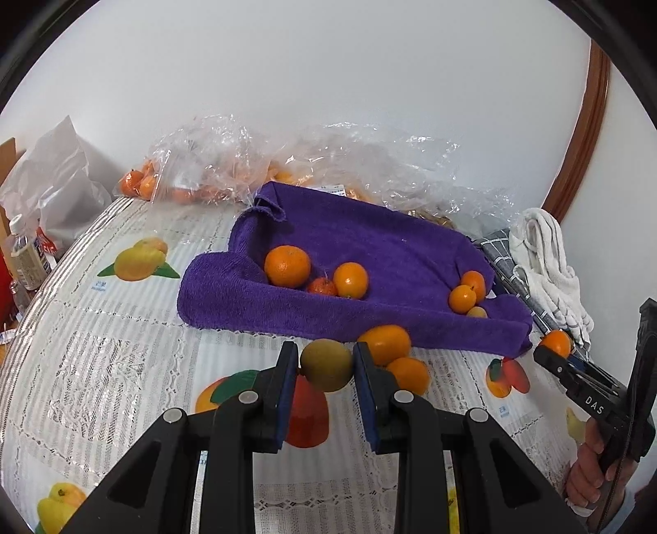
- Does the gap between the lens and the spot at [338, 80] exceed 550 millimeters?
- no
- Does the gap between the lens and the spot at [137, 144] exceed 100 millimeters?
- yes
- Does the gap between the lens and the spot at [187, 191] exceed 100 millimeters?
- yes
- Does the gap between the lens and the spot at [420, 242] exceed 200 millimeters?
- yes
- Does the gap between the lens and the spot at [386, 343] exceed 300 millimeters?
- no
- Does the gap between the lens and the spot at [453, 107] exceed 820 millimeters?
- no
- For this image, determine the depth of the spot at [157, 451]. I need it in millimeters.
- 47 millimeters
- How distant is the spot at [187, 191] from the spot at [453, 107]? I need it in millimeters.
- 471 millimeters
